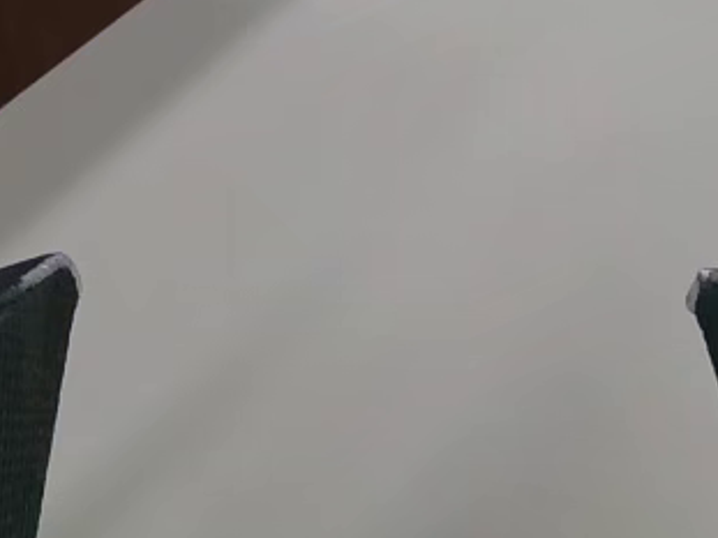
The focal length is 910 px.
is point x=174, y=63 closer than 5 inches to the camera No
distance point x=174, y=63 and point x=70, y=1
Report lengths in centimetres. 3.1 centimetres
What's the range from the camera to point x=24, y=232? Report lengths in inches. 8.0 inches
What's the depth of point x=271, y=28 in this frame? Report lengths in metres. 0.250 metres
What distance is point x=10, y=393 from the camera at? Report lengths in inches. 3.1 inches
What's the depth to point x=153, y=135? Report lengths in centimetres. 22.3 centimetres
